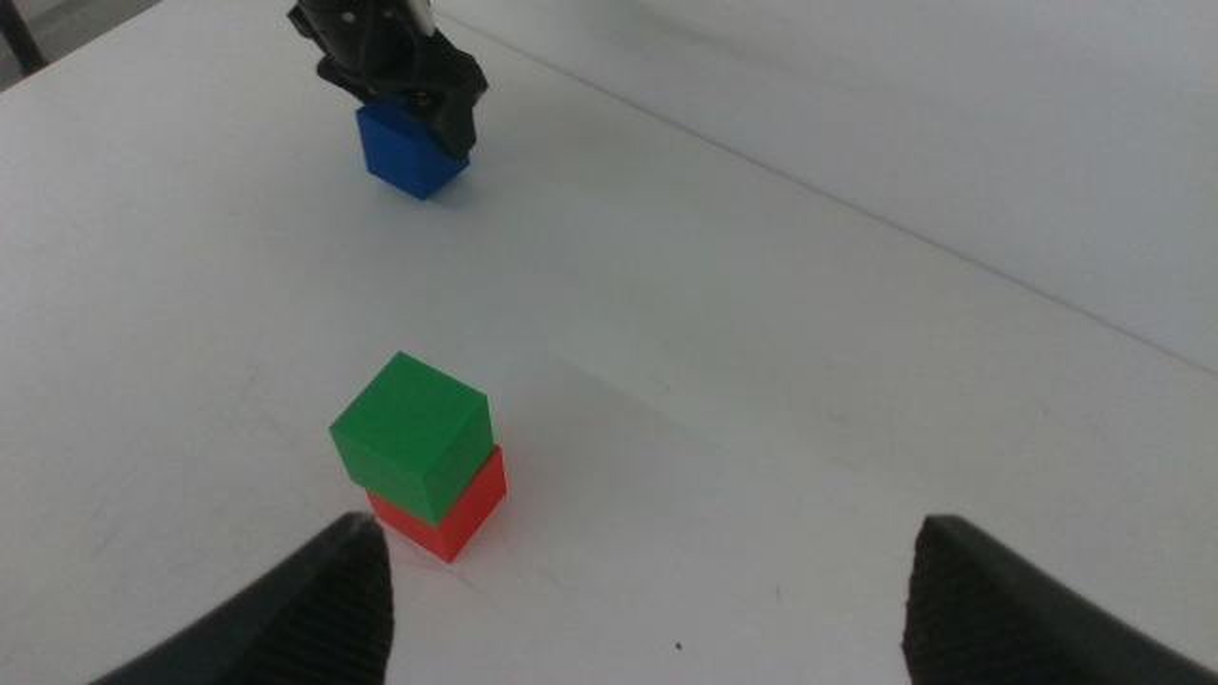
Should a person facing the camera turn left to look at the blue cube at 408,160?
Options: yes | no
no
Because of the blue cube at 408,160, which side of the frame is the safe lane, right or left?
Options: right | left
right
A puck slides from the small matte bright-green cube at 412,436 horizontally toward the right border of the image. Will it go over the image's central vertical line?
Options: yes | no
yes
